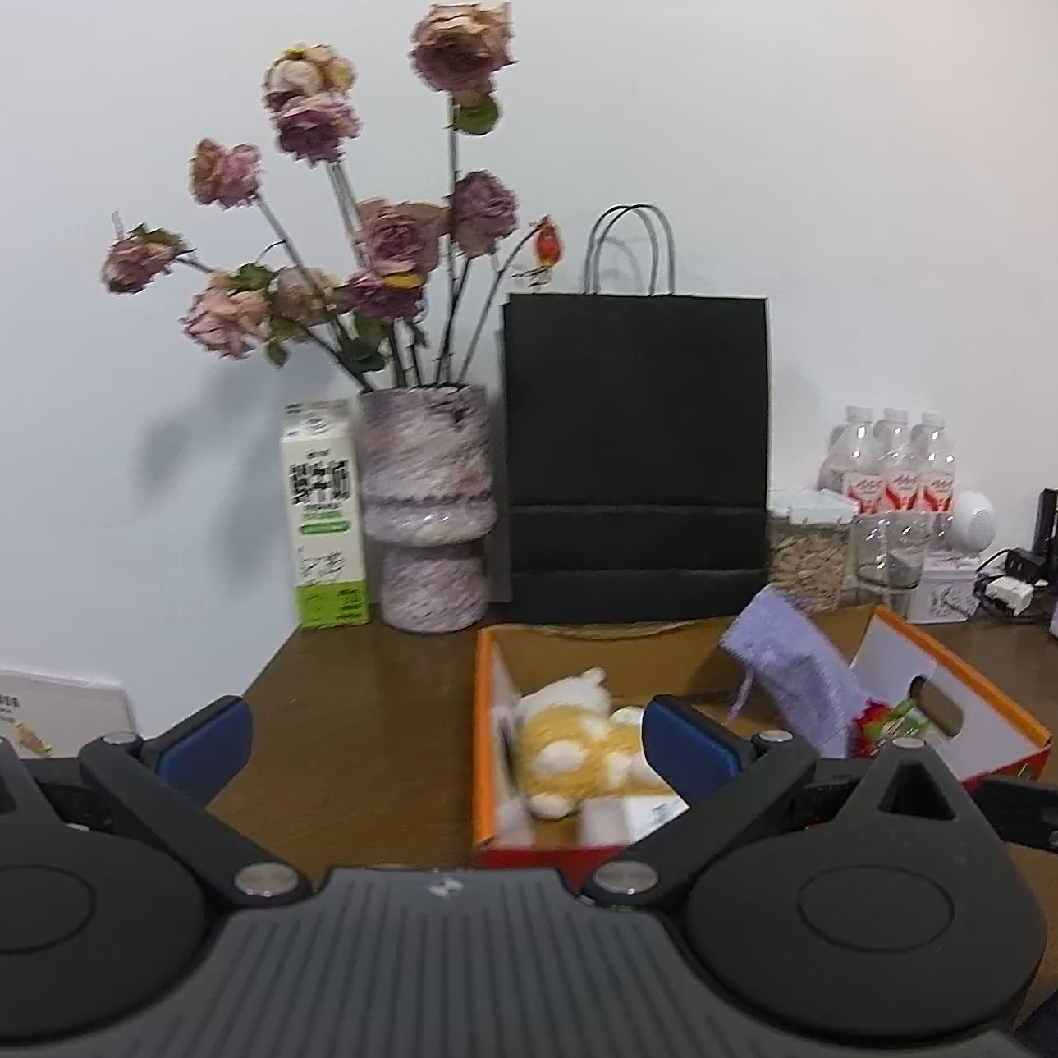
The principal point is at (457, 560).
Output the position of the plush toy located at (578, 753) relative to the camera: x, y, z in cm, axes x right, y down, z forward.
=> (7.0, 11.0, 31.3)
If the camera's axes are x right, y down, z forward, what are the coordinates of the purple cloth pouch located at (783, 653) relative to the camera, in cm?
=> (22.7, 7.0, 36.7)
